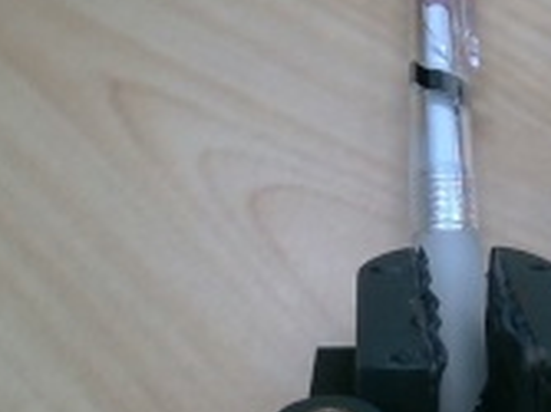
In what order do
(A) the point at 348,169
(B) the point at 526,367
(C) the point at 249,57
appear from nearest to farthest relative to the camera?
(B) the point at 526,367
(A) the point at 348,169
(C) the point at 249,57

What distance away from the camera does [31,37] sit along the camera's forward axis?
7.24 inches

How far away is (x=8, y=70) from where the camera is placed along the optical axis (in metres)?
0.178

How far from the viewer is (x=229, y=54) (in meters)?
0.167

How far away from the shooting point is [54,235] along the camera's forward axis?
0.480 feet

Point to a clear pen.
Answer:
[447,120]

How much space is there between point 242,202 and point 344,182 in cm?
2.0

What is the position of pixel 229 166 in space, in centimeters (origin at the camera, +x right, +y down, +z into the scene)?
(-0.8, -0.8, 14.7)

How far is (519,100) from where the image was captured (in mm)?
142

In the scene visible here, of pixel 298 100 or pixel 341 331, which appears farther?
pixel 298 100

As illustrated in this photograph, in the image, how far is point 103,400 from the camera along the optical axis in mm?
123

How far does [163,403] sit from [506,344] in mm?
64

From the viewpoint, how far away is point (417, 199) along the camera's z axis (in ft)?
0.370

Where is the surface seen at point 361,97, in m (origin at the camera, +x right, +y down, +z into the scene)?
(0.018, -0.023, 0.151)

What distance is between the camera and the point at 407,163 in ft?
0.446

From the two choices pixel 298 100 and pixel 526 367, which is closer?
pixel 526 367

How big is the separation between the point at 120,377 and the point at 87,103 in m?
0.067
